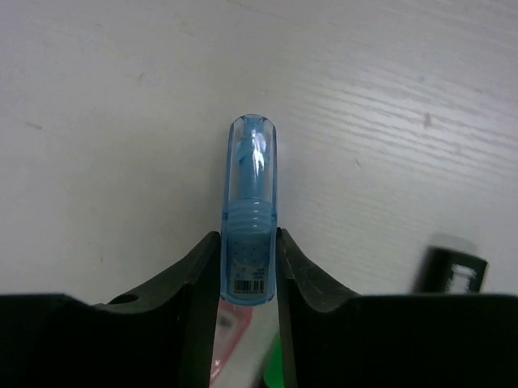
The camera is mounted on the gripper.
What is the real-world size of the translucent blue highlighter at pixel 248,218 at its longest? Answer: 8.0 centimetres.
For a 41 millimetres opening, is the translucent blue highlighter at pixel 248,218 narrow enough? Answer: Yes.
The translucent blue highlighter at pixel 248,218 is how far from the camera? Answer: 13.4 centimetres.
